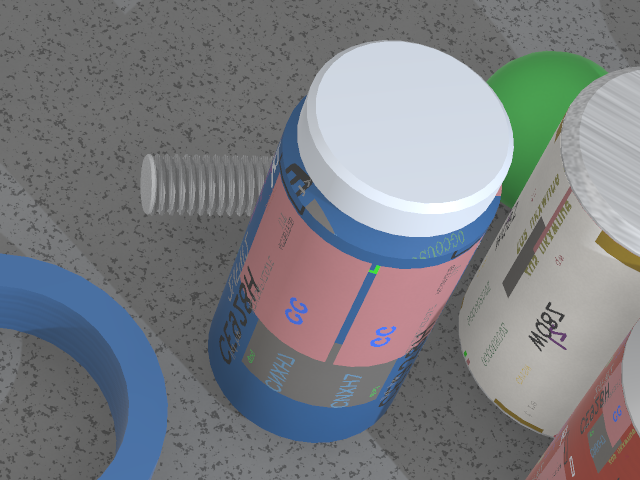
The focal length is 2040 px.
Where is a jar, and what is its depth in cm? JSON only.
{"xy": [358, 238], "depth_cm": 54.2}
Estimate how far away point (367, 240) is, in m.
0.542
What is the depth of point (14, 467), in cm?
60.7
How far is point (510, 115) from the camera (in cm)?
66.8
